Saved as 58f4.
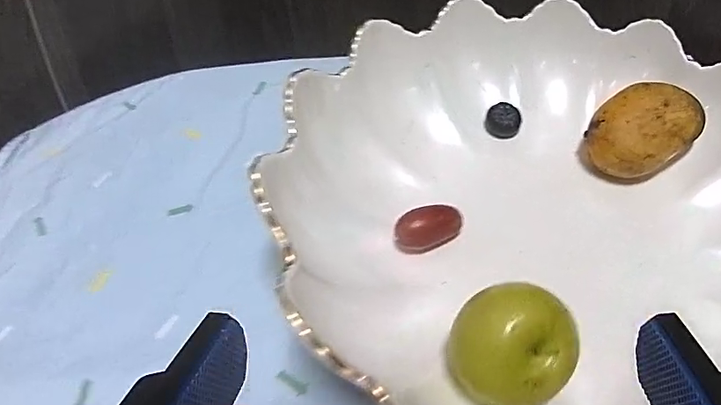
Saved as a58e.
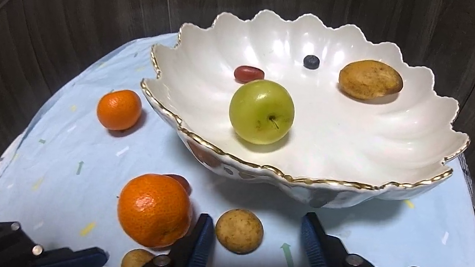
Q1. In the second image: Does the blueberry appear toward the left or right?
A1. Right.

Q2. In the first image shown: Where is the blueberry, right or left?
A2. Right.

